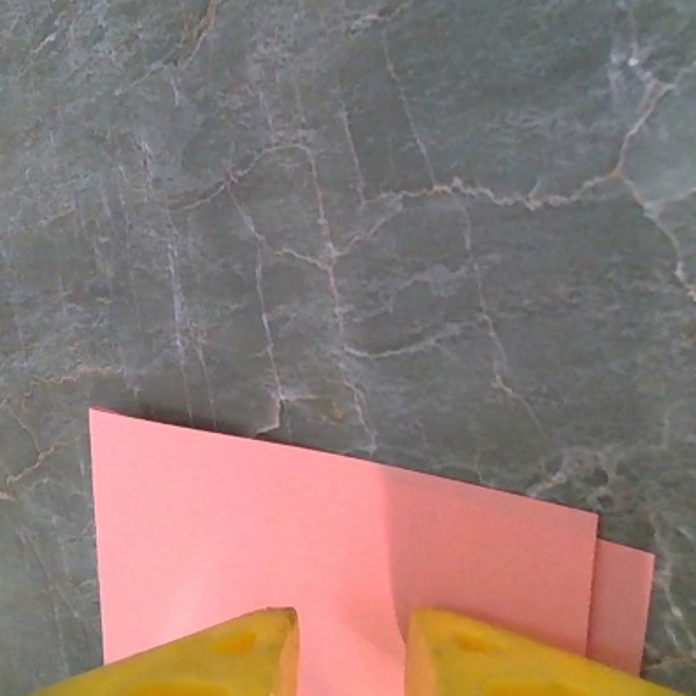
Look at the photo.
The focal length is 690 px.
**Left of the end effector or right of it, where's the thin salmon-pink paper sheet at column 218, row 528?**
left

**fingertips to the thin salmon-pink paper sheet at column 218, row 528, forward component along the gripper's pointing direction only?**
around 2.6 cm

